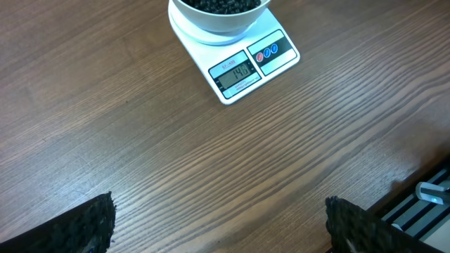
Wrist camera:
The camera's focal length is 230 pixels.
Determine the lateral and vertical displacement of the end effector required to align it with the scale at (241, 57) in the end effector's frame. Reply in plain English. Roughly 2.4 cm to the right and 1.4 cm up.
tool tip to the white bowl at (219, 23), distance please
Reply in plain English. Something like 26.0 cm.
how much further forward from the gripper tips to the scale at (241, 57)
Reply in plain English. I'd say 29.5 cm.
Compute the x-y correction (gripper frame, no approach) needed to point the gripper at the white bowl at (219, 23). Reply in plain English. The sideways and vertical offset from the gripper's axis to the white bowl at (219, 23) is 0.8 cm to the left and 6.3 cm up.
